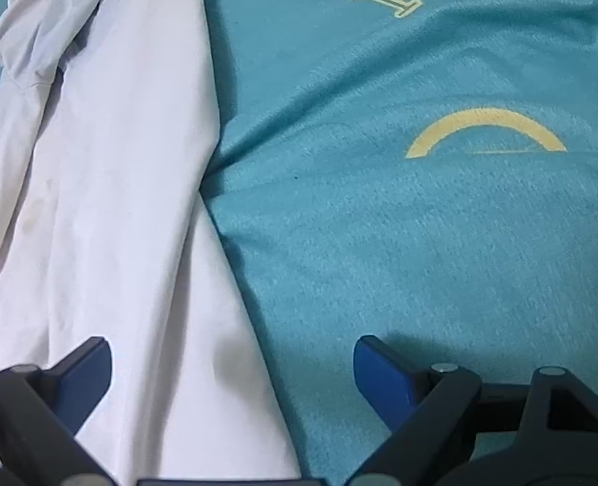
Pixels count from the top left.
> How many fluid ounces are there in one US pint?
There are 16 US fluid ounces in one US pint.
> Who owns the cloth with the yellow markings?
The photo doesn't show who owns it, so I can't tell.
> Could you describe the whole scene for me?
A piece of white fabric with soft folds lies on the left, next to a wrinkled teal cloth with yellow markings. Two dark gripper fingers with blue pads reach in from the bottom of the view.
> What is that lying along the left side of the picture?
A piece of white fabric
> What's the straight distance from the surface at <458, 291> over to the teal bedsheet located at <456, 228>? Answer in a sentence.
It's about 23 mm.
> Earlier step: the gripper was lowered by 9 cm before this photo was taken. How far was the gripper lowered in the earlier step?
It was lowered by 9 cm.
